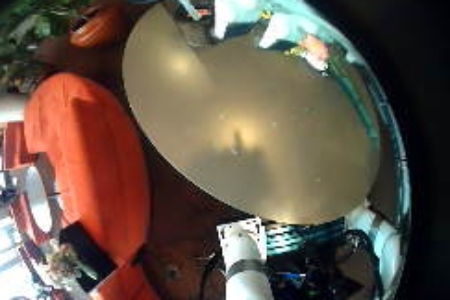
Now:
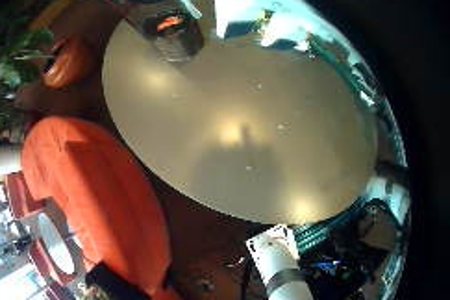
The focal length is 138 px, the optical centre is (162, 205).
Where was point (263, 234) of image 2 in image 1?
[236, 223]
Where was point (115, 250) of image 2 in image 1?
[94, 213]
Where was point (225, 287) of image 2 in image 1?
[190, 279]
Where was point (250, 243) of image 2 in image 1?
[222, 229]
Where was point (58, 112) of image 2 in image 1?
[74, 70]
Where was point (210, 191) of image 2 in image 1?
[194, 166]
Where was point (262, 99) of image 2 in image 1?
[263, 97]
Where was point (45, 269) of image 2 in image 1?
[23, 225]
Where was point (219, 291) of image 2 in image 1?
[184, 282]
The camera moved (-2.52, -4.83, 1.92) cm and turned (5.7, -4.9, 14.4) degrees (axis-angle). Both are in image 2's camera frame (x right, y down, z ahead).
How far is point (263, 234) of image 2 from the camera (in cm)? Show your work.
Same point in image 1: (236, 223)
Lens distortion: too large to triangulate
Estimated depth ≈ 31.9 cm
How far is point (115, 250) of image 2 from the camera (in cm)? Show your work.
Same point in image 1: (94, 213)
Lens distortion: small
Without the rotation = (94, 213) rotated by (-5.7, 4.9, -14.4) degrees = (113, 241)
Parallax in y = 241 − 250 = -9 px, too small to triangulate
Estimated depth ≈ 67.6 cm
